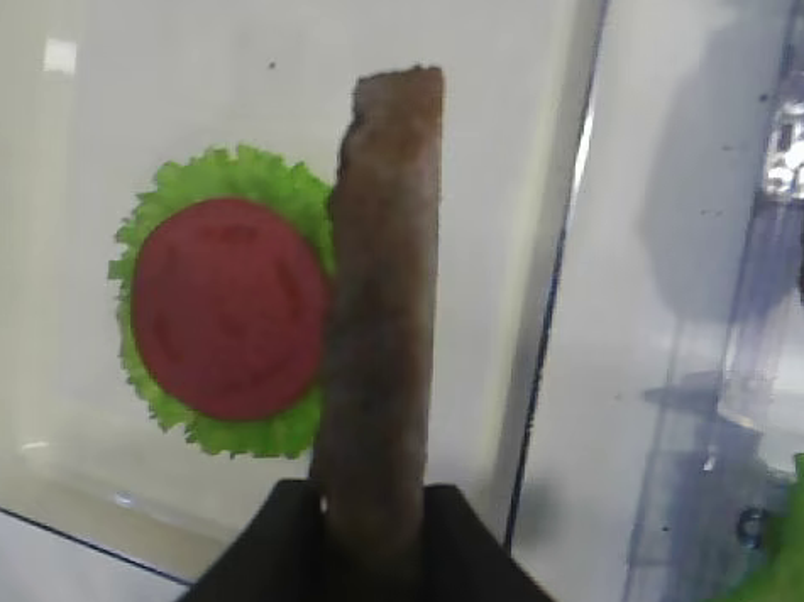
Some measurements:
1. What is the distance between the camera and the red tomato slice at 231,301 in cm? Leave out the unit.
29.6
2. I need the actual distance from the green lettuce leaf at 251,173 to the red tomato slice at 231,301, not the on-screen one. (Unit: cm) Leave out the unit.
4.7
